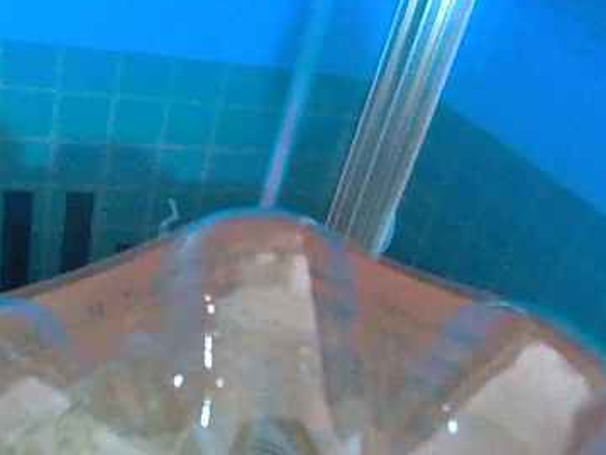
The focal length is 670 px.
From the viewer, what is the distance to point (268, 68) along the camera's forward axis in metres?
0.47

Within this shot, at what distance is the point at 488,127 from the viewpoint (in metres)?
0.46

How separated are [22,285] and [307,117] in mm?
251

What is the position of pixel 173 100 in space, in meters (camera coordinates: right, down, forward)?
(-0.090, -0.088, 0.455)

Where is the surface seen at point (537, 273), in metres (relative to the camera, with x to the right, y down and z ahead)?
(0.145, 0.029, 0.425)

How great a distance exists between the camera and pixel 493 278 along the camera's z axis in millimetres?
456

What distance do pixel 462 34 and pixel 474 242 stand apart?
0.15m

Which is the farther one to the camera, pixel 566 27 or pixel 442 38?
pixel 442 38

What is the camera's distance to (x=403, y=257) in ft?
1.77

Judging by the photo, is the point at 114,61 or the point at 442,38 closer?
the point at 114,61

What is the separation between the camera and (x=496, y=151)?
1.485ft

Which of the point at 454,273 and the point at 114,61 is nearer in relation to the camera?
the point at 114,61

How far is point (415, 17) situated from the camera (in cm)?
47.4

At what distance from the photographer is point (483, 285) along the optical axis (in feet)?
1.53

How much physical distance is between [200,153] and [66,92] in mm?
107

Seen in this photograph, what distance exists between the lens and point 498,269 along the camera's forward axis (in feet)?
1.49

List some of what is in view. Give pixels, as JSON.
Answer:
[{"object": "clear bottle", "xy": [242, 445]}]

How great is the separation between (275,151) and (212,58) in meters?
0.09
